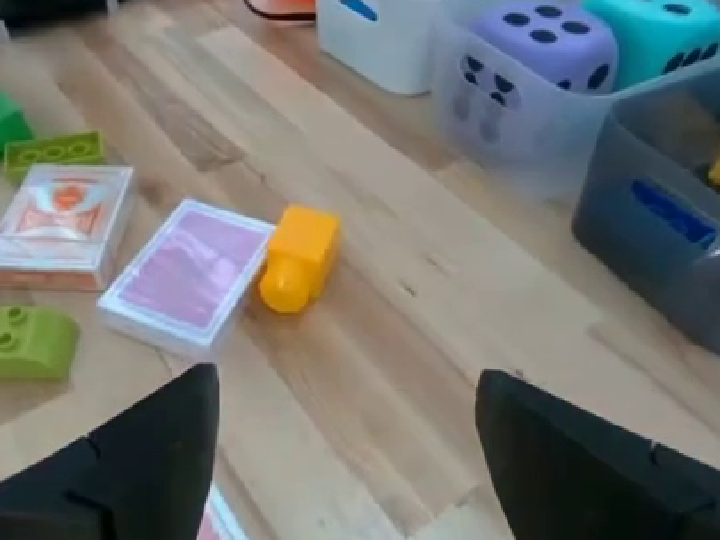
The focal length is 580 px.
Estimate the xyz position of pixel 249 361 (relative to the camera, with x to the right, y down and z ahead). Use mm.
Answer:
(-57, 47, 291)

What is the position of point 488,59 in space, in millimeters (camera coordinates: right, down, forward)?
(78, -130, 375)

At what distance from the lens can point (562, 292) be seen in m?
0.347

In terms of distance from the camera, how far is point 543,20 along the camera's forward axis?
1.290 feet

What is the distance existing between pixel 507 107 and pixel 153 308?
9.75 inches

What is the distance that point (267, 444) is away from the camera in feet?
0.855

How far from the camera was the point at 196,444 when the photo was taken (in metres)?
0.086

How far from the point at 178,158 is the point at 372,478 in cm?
26.1

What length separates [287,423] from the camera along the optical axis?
0.270m

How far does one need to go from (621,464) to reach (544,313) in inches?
10.72

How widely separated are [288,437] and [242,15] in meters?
0.449

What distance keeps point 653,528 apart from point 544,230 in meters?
0.333

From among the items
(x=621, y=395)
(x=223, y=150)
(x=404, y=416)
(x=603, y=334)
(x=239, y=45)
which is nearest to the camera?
(x=404, y=416)

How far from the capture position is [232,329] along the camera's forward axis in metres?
0.302

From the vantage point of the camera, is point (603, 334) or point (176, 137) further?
point (176, 137)

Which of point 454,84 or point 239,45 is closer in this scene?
point 454,84

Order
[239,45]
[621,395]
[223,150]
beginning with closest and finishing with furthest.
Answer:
1. [621,395]
2. [223,150]
3. [239,45]

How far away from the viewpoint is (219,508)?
219mm

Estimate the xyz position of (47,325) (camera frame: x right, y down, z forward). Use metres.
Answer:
(-0.156, 0.028, 0.273)

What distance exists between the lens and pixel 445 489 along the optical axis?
0.840ft

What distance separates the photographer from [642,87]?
0.348m

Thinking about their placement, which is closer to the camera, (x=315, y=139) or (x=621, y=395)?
(x=621, y=395)

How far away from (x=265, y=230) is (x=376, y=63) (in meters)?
0.212
